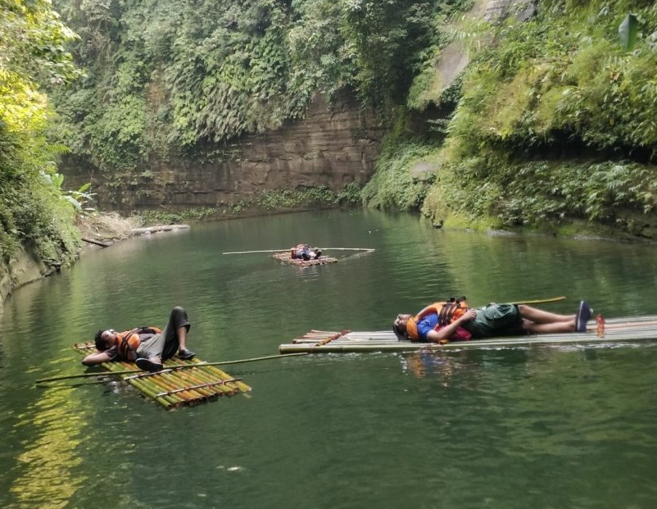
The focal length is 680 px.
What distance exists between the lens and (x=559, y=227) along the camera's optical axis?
14.7m

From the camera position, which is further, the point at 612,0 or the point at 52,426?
the point at 612,0

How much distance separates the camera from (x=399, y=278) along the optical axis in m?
12.0

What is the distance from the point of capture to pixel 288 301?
36.9ft

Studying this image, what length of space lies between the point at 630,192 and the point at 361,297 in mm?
5444

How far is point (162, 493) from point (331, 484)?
3.92 ft

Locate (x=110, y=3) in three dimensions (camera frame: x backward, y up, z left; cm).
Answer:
(-4080, 1526, 1329)

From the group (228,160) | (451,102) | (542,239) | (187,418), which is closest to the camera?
(187,418)

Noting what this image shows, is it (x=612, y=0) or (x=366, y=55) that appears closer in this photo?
(x=612, y=0)

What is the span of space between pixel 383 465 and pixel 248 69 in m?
33.9

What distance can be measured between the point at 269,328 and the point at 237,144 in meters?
28.5

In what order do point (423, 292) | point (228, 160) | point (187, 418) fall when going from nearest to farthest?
point (187, 418), point (423, 292), point (228, 160)

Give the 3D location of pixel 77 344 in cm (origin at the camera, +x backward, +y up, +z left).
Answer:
(-939, -126, 352)

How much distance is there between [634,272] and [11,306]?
11255 mm

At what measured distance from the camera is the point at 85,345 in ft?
30.2

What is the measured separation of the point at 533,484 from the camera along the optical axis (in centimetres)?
422

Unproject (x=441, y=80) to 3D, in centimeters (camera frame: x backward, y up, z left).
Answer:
(-2633, 668, -432)

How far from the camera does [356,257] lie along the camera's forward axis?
15308mm

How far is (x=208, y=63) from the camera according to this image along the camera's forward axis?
122 ft

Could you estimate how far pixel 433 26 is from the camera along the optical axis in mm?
27830

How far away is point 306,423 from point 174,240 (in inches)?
862

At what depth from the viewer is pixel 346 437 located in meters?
5.30

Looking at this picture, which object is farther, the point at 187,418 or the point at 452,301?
the point at 452,301
